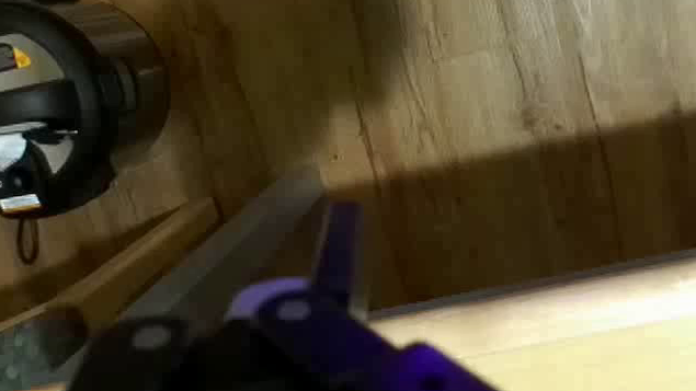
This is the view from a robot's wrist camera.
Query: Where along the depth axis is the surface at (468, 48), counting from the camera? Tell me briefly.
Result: The surface at (468, 48) sits about 1.22 m away.
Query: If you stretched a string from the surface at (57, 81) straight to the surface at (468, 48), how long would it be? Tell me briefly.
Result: My estimate is 0.58 m.
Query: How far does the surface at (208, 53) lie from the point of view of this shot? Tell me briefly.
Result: Close to 1.29 m.
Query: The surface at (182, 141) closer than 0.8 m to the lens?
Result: No
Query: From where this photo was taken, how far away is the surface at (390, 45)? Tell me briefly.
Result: About 1.24 m.
